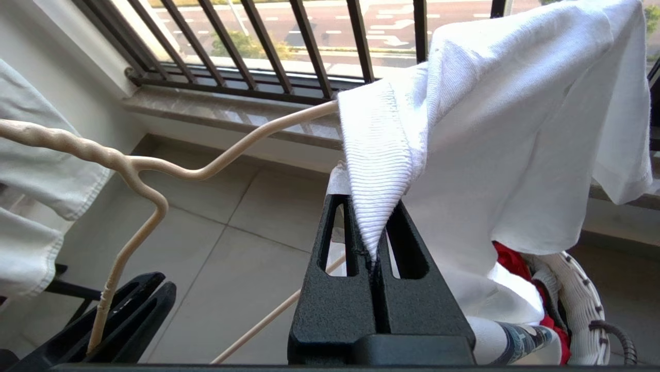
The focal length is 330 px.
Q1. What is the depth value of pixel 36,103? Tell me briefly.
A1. From the viewpoint of this photo, pixel 36,103 is 70.6 centimeters away.

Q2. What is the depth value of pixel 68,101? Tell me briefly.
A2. From the viewpoint of this photo, pixel 68,101 is 124.5 centimeters away.

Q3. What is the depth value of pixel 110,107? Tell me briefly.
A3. From the viewpoint of this photo, pixel 110,107 is 137.8 centimeters away.

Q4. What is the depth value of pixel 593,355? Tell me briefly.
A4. From the viewpoint of this photo, pixel 593,355 is 44.4 centimeters away.

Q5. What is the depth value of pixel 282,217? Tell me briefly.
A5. From the viewpoint of this photo, pixel 282,217 is 117.1 centimeters away.

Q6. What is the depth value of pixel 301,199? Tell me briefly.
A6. From the viewpoint of this photo, pixel 301,199 is 118.8 centimeters away.

